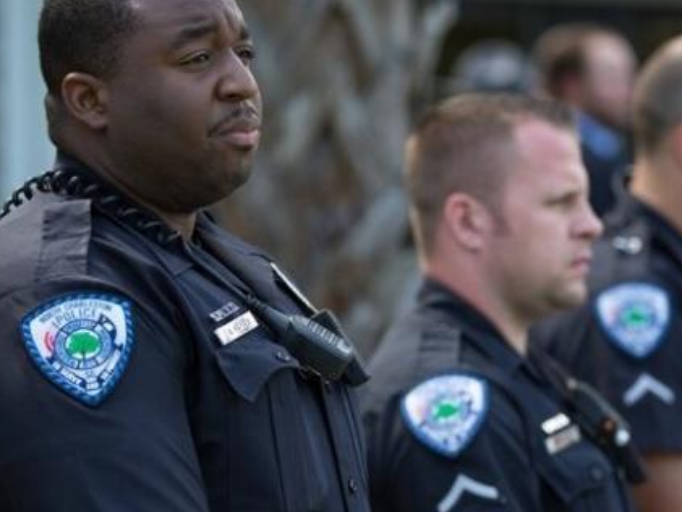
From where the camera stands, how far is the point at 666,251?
29.6 ft

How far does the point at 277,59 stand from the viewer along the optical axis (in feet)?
34.0

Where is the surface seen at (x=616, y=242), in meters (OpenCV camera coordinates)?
(0.71, -0.04, 9.09)

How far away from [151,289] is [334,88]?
213 inches

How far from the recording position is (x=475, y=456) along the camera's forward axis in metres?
7.17

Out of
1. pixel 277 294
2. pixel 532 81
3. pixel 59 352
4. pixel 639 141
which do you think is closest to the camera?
pixel 59 352

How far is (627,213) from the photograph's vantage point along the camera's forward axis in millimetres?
9286

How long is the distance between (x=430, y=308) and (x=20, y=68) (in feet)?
36.4

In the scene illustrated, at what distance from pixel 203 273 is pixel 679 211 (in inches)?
162

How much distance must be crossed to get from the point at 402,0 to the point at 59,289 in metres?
5.93

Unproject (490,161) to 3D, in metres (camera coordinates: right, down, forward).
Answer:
(0.33, -0.21, 7.98)

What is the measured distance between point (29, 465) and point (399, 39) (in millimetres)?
6041

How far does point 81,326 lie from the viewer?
4774 mm

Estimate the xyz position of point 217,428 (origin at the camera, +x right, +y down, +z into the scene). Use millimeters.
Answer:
(-173, 243, 5007)

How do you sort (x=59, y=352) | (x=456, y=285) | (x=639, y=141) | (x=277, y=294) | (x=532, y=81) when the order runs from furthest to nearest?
(x=532, y=81)
(x=639, y=141)
(x=456, y=285)
(x=277, y=294)
(x=59, y=352)

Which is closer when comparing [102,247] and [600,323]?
[102,247]

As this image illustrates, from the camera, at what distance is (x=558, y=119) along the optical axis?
8195 mm

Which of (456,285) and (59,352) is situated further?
(456,285)

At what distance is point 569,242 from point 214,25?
2.75 meters

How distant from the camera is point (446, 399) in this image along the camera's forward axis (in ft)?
23.9

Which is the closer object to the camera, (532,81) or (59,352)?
(59,352)

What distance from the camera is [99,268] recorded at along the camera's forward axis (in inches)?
194

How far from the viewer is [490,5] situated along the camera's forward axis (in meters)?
22.0
